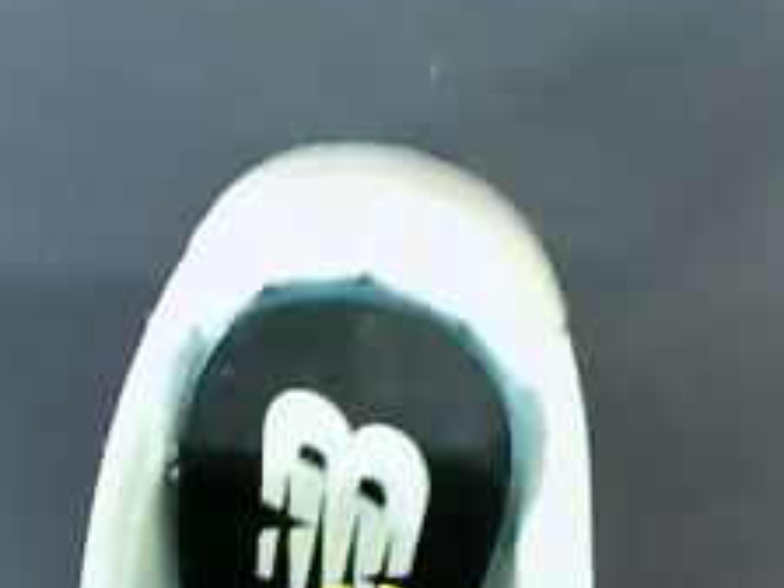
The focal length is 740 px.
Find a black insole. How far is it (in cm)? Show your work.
Pixel: (369, 397)
Edges: (178, 483), (513, 458)
Span in the image = √((513 - 178)² + (483 - 458)²) = 336 px
Physical span ≈ 5.7 cm
Distance from the camera = focal length × physical span / span in the image = 740 × 5.7 / 336 = 12.6 cm
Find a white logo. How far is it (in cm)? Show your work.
Pixel: (348, 484)
Edges: (260, 491), (424, 500)
Span in the image = √((424 - 260)² + (500 - 491)²) = 164 px
Physical span ≈ 2.8 cm
Distance from the camera = focal length × physical span / span in the image = 740 × 2.8 / 164 = 12.6 cm
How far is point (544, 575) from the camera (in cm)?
11.6
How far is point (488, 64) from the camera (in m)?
0.226
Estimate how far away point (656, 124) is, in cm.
22.4
